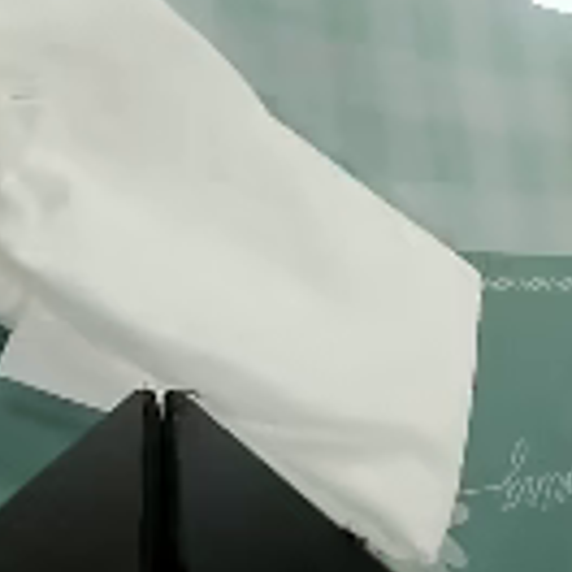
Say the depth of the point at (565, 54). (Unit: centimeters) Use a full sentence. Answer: The point at (565, 54) is at a depth of 74.8 cm.
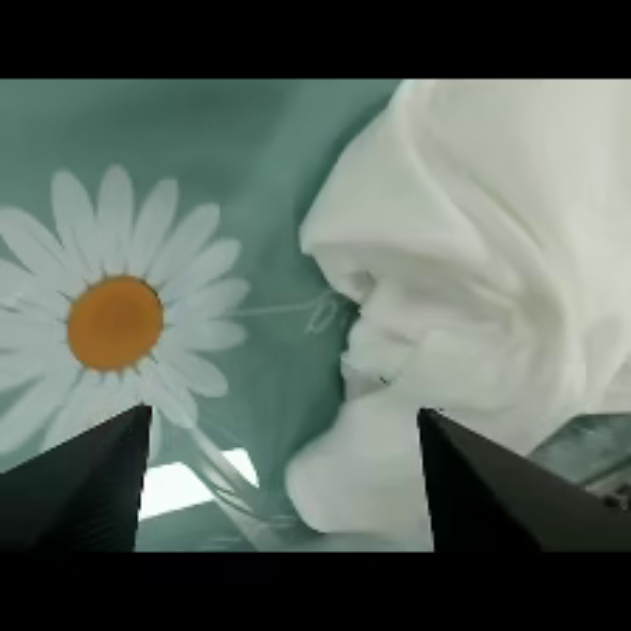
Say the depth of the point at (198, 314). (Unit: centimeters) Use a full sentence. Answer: The point at (198, 314) is at a depth of 28.0 cm.
